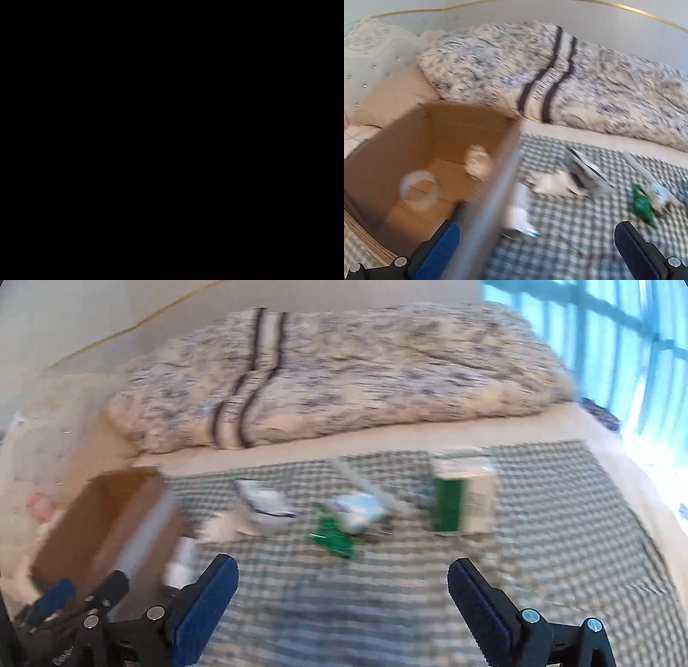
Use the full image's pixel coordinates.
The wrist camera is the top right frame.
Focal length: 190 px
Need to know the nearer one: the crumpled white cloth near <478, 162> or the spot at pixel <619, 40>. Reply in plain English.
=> Between the crumpled white cloth near <478, 162> and the spot at pixel <619, 40>, the one that comes first in depth is the crumpled white cloth near <478, 162>.
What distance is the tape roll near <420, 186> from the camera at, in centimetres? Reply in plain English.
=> The tape roll near <420, 186> sits 35.2 centimetres from the camera.
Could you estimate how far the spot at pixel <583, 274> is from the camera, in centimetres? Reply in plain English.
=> The z-distance from the camera to the spot at pixel <583, 274> is 20.6 centimetres.
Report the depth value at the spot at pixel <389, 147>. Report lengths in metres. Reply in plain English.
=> In camera coordinates, the spot at pixel <389, 147> has a depth of 0.287 metres.
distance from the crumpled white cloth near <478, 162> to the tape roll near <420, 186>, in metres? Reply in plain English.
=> As the crow flies, the crumpled white cloth near <478, 162> to the tape roll near <420, 186> is 0.141 metres.
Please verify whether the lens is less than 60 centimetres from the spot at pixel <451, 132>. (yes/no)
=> yes
